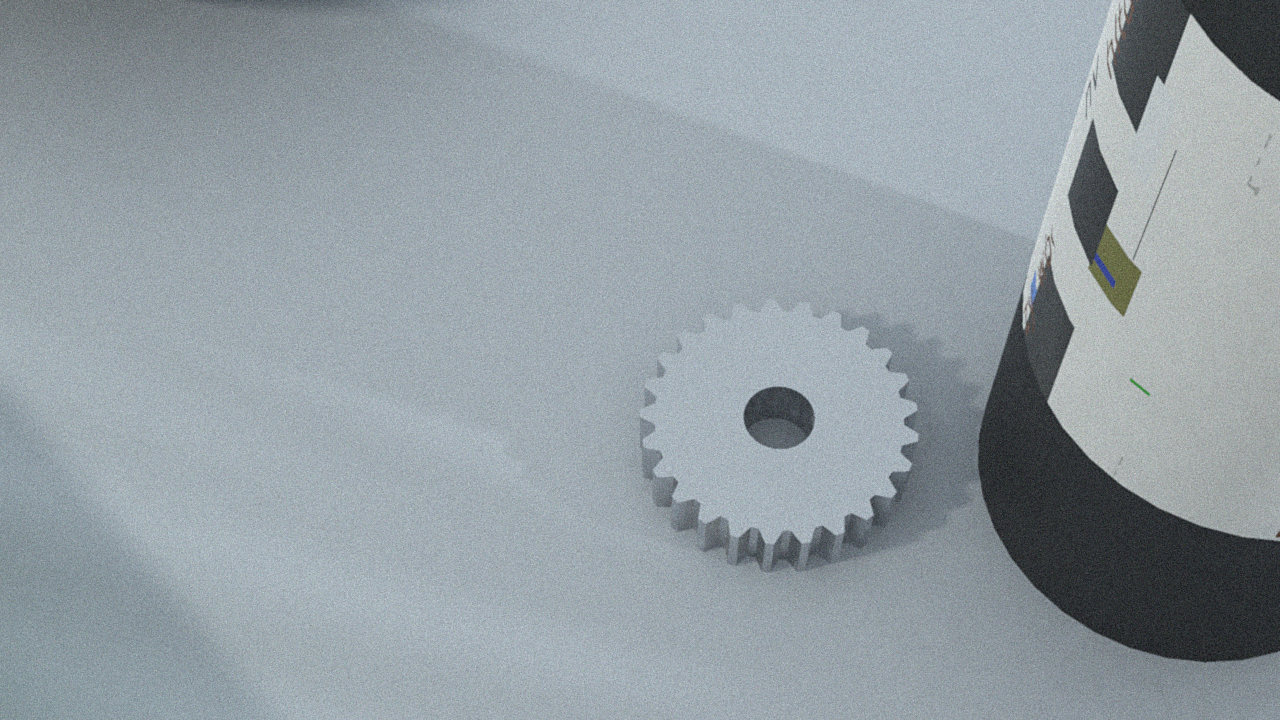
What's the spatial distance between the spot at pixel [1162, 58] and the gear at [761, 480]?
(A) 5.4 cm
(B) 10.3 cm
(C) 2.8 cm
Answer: (B)
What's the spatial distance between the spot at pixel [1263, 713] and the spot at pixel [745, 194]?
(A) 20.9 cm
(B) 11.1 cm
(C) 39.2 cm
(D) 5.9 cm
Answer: (B)
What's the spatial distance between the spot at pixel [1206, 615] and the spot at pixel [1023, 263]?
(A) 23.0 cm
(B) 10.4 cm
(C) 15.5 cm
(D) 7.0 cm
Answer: (D)
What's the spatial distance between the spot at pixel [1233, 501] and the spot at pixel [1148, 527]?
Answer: 1.6 cm
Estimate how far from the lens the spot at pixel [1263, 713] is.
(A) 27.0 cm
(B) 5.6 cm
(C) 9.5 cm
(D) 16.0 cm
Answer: (A)
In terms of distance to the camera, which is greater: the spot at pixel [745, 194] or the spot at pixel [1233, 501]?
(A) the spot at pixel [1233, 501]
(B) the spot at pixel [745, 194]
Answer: (B)
